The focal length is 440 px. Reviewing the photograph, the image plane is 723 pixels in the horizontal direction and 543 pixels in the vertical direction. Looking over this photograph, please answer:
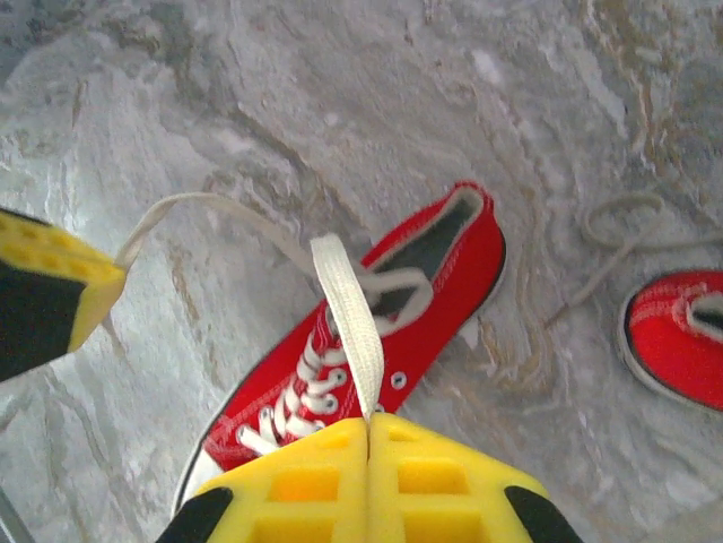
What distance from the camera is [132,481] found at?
29.5cm

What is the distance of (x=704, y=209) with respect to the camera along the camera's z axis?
240mm

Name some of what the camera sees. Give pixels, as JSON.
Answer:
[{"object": "shoe", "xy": [384, 341]}]

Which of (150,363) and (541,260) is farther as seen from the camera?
(150,363)

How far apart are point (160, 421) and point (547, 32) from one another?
1.222 feet

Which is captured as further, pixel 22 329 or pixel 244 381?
pixel 244 381

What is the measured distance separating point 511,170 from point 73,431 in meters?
0.356

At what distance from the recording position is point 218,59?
37.5cm

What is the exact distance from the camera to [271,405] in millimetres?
244

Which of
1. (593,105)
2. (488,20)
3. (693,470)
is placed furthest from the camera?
(488,20)

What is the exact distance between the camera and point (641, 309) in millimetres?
195

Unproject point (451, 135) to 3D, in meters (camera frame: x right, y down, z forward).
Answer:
(0.059, -0.092, 0.295)

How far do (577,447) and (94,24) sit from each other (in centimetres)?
55.1

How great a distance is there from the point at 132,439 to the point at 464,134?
308mm

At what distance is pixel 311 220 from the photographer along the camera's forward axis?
0.308 metres

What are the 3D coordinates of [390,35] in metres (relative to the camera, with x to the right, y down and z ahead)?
(0.021, -0.178, 0.330)

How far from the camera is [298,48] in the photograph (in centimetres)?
35.3

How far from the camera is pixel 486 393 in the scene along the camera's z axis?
0.813 ft
